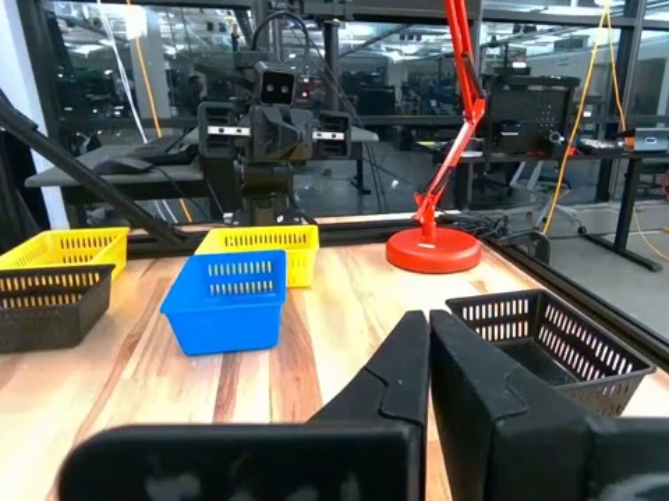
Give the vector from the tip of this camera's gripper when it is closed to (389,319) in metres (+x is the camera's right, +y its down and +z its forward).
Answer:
(0.042, 0.062, 0.415)

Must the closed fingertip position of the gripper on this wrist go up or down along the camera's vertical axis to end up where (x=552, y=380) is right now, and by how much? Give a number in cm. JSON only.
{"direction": "down", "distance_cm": 10.3}

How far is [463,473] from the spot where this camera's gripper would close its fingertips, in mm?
40

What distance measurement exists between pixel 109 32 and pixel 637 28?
13.649ft

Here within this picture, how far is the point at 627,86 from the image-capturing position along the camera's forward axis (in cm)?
365.6

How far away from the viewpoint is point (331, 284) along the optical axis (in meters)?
0.625

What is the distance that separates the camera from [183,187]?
1.122 m

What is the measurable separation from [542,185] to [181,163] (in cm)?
301.6

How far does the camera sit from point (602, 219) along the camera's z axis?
3632 millimetres

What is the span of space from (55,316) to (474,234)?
1.941 feet

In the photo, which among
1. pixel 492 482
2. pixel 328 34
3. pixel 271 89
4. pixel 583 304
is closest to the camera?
pixel 492 482

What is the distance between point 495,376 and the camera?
0.221 ft

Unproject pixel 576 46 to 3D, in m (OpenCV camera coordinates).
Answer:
(2.015, -1.706, 3.510)

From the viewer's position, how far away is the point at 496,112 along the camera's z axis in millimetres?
2257

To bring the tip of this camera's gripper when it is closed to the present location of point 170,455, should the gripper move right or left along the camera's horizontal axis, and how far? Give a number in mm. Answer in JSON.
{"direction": "left", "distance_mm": 36}

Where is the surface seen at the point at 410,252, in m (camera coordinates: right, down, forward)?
(0.115, 0.003, 0.661)

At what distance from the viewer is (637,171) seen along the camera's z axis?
112.16 inches

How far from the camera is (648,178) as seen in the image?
421.8 cm

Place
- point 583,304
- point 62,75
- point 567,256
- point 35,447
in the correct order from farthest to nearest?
point 62,75, point 567,256, point 583,304, point 35,447

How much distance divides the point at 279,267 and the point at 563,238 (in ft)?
11.150

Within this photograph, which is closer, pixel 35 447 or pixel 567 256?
pixel 35 447

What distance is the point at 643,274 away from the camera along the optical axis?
2680 millimetres

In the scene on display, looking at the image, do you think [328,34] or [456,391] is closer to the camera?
[456,391]

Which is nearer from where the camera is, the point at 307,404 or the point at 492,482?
the point at 492,482

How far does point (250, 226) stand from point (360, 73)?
9.971ft

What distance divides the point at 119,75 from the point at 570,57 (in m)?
3.514

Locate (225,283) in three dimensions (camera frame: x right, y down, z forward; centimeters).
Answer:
(-13.4, 4.1, 58.2)
